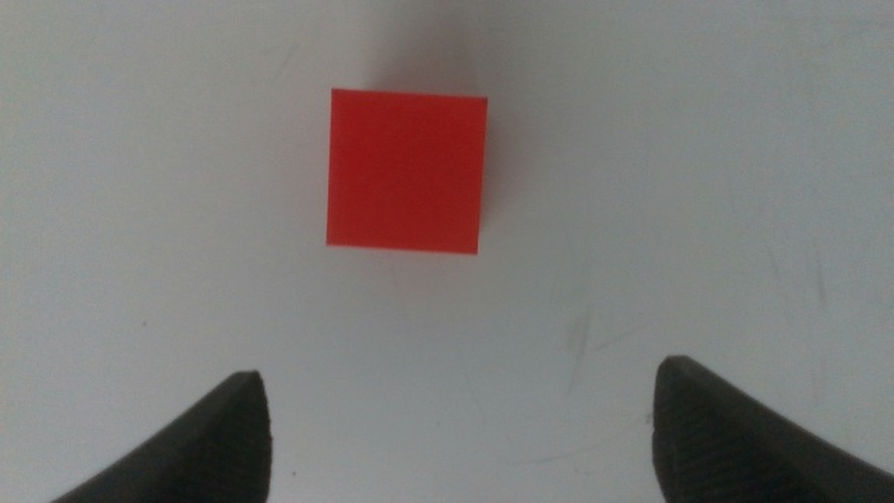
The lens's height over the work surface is 10 inches.
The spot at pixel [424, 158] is 2 inches above the work surface.
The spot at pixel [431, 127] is 2 inches above the work surface.
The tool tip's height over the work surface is 5 inches.
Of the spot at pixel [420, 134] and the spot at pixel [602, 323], the spot at pixel [602, 323] is lower.
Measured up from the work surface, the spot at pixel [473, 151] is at 2 inches.
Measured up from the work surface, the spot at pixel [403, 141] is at 2 inches.
